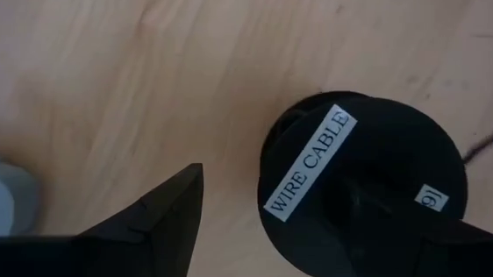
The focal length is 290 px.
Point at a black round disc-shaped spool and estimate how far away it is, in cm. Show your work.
Pixel: (398, 150)
Edges: (264, 228), (439, 125)
Span in pixels = √((439 − 264)² + (228 − 125)²) = 203 px
Actual span ≈ 6.6 cm
Depth = focal length × actual span ÷ span in pixels = 290 × 6.6 ÷ 203 = 9.4 cm
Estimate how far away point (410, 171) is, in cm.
9.2
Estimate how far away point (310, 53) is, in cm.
12.5
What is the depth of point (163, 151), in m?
0.131
